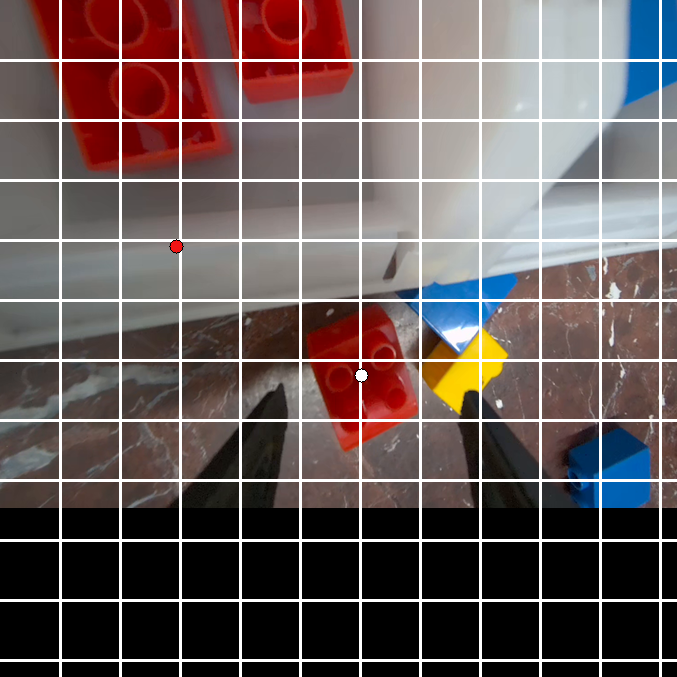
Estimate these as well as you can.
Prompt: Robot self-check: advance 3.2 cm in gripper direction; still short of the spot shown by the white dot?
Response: no

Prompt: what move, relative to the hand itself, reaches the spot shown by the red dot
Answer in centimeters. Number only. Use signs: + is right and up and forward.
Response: [-4.2, +5.6, -0.2]

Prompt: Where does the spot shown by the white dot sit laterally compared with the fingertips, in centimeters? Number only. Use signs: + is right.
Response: -0.3

